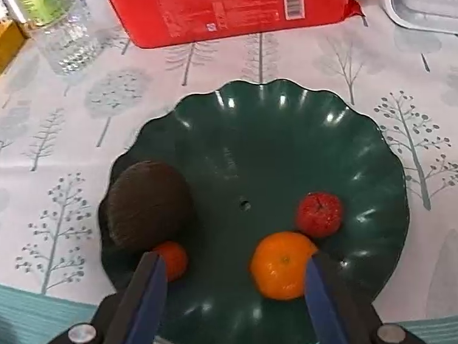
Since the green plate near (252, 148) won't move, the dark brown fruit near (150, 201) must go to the right in the image to meet it.
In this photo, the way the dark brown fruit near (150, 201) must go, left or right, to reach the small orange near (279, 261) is right.
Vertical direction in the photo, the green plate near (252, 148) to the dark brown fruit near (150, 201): down.
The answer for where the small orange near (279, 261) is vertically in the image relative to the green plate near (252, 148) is down.
